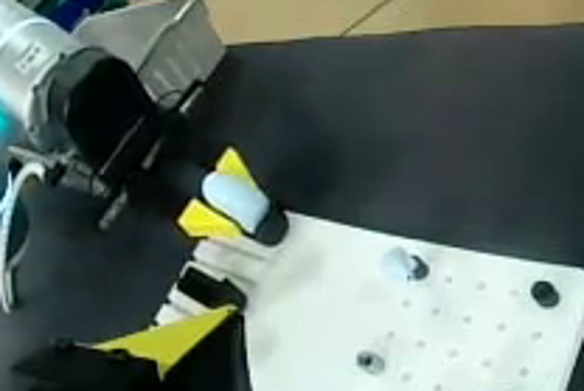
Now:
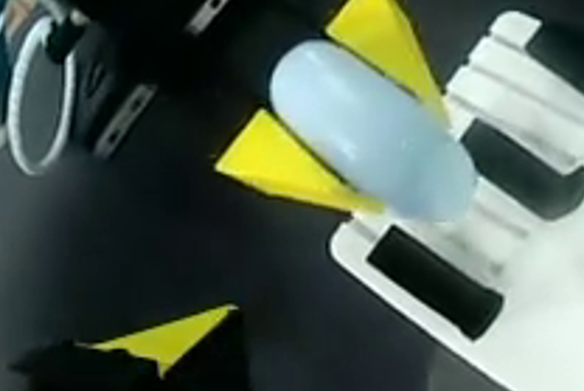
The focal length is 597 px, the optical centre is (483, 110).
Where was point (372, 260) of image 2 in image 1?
hidden
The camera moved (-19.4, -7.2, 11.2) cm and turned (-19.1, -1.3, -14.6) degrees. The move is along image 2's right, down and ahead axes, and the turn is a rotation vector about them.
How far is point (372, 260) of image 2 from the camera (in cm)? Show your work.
In image 1: hidden, so can't triangulate
Depth by eye ≈ 24.0 cm
